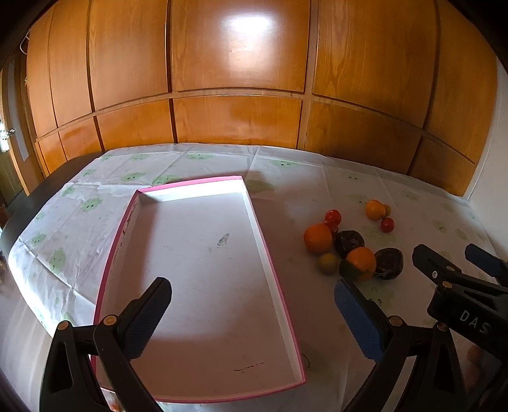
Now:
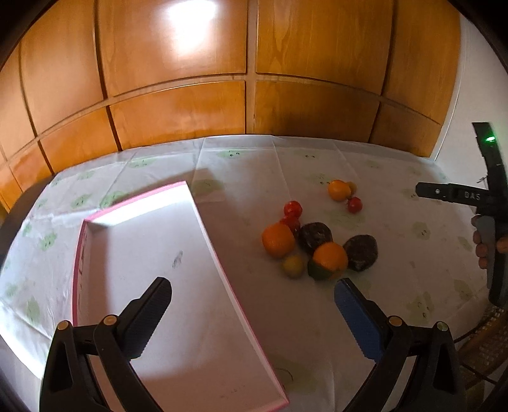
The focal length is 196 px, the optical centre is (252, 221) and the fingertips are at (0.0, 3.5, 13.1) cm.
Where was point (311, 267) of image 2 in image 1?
[343, 266]
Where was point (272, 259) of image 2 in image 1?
[310, 254]
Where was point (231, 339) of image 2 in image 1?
[261, 316]
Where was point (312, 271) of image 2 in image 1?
[344, 270]
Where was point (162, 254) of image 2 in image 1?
[210, 233]
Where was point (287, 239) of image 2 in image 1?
[325, 239]
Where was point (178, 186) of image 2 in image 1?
[234, 179]
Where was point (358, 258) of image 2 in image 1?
[386, 267]
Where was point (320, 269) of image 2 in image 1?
[352, 268]
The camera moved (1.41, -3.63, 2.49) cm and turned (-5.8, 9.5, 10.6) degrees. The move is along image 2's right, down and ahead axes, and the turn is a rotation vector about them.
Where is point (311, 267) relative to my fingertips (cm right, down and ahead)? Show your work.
Same point in image 1: (343, 266)
Lens distortion: significant, but it mostly cancels in the depth
With the camera's turn undone = (343, 266) rotated by (5.8, -9.5, -10.6) degrees = (310, 230)
Shift in y = 230 - 267 = -37 px
Pixels from centre = 230 - 221 = 9 px
Depth = (focal length · move down - pixels from centre · move ahead) / shift = (196 · (-3.63) - 9 · 2.49) / (-37) = (-711.48 - 22.41) / (-37) = -733.89 / (-37) = 19.8 cm
Right of the camera ≈ 6.3 cm
Down from the camera ≈ 4.9 cm
Offset = (right, down, depth) - fingertips = (6.3, 4.9, 19.8) - (0.0, 3.5, 13.1) = (6.3, 1.4, 6.7) cm
Between the fingers? no
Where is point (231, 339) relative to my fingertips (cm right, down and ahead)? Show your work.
Same point in image 1: (261, 316)
Lens distortion: too large to triangulate
Estimated depth ≈ 15.9 cm
Right of the camera ≈ -2.0 cm
Down from the camera ≈ 11.1 cm
Offset = (right, down, depth) - fingertips = (-2.0, 11.1, 15.9) - (0.0, 3.5, 13.1) = (-2.0, 7.6, 2.8) cm
Between the fingers? no
